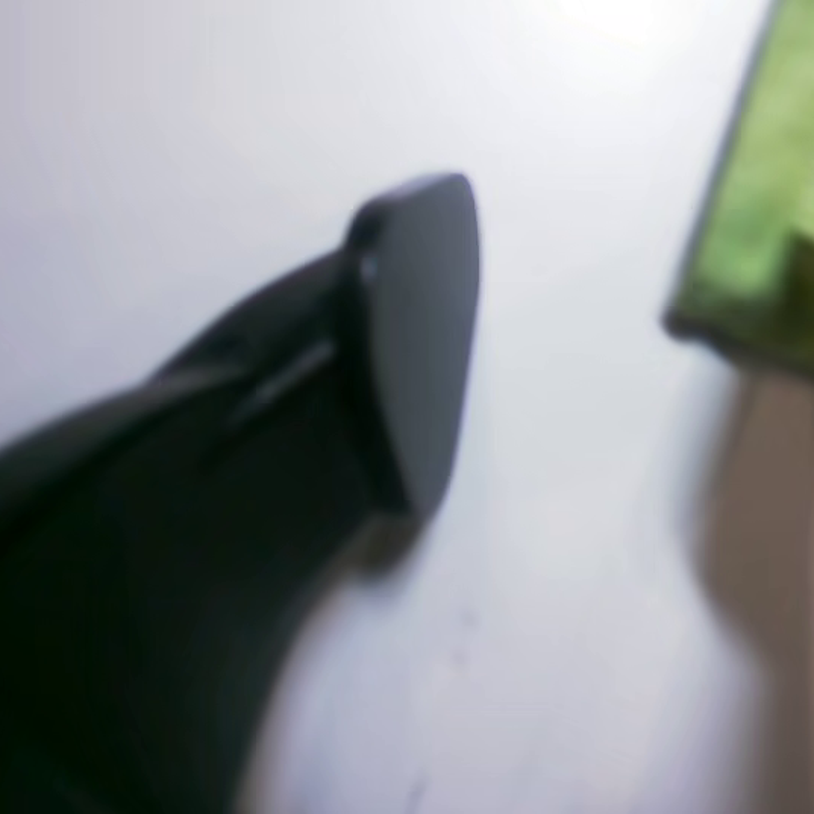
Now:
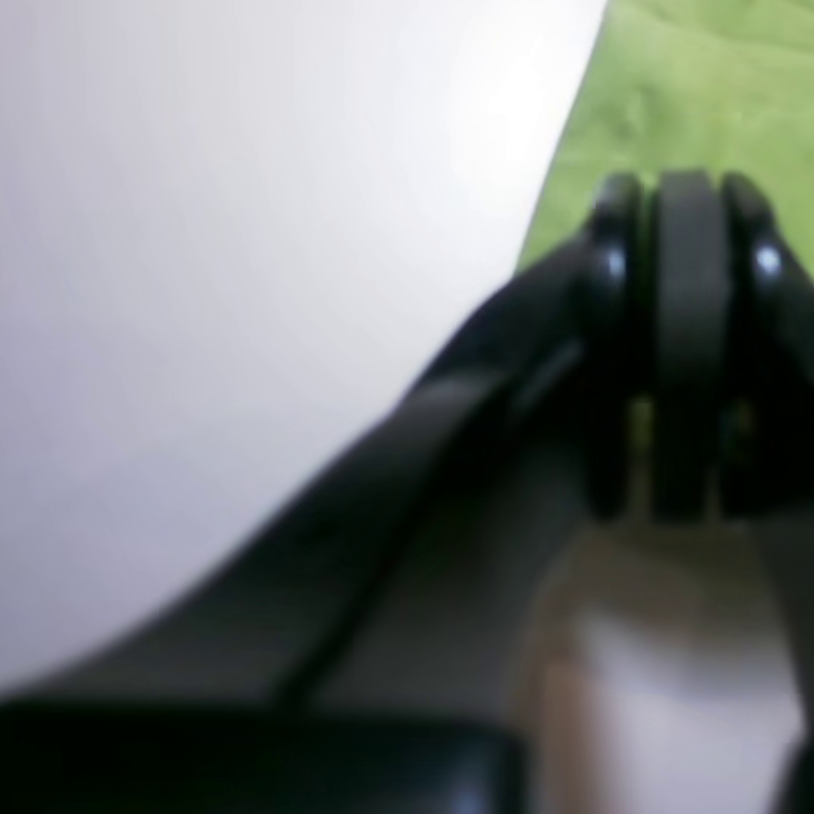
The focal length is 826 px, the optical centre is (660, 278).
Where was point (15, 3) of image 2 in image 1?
out of view
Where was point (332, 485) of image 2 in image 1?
on the gripper
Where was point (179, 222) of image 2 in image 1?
out of view
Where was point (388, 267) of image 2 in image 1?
out of view
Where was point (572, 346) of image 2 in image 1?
on the gripper
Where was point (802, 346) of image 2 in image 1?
on the gripper
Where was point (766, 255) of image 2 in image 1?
on the gripper
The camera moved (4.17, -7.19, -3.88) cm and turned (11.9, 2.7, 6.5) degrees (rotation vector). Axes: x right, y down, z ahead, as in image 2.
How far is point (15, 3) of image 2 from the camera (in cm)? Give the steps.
In image 1: out of view, so can't triangulate
Depth by eye ~ 18.2 cm
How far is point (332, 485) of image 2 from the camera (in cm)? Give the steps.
In image 1: it moves with the camera, so can't triangulate
Depth by eye ~ 6.5 cm
